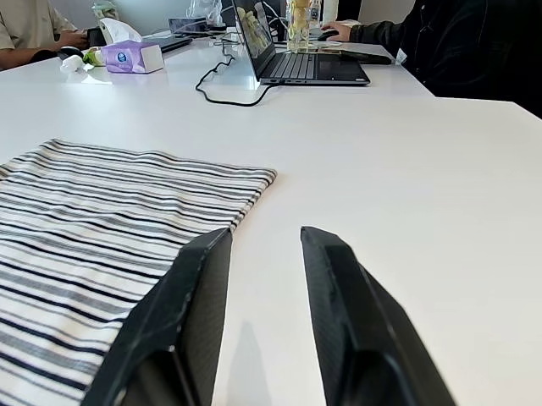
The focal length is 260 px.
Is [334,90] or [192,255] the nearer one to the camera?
[192,255]

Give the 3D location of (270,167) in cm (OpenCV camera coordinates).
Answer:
(0.0, -6.3, 31.7)

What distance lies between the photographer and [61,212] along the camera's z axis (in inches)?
9.67

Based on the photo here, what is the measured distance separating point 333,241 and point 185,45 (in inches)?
50.78

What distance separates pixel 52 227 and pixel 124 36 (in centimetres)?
70.7

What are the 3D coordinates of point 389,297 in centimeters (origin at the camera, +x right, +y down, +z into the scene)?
(2.9, 1.9, 6.3)

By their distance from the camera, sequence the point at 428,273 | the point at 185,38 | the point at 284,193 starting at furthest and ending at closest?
the point at 185,38 > the point at 284,193 > the point at 428,273

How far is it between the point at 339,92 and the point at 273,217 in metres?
0.43

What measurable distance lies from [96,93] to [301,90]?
1.451 feet

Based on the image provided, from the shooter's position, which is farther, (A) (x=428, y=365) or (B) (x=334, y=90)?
(B) (x=334, y=90)

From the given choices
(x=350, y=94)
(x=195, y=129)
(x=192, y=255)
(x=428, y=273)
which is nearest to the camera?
(x=192, y=255)

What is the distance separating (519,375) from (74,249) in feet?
1.04

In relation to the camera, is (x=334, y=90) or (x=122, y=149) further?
(x=334, y=90)

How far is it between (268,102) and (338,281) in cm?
49.9

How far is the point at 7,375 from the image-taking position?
0.14 meters

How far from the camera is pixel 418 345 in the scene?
0.06 m

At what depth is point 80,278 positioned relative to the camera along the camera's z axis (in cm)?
18.7

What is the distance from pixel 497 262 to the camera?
0.677 feet

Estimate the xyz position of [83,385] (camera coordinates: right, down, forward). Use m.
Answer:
(-0.100, 0.090, 0.137)

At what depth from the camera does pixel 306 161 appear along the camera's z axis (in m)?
0.33

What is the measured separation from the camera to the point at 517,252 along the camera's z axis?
21.4 centimetres

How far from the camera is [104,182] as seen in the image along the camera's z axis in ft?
0.94

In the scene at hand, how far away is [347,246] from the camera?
0.08 metres
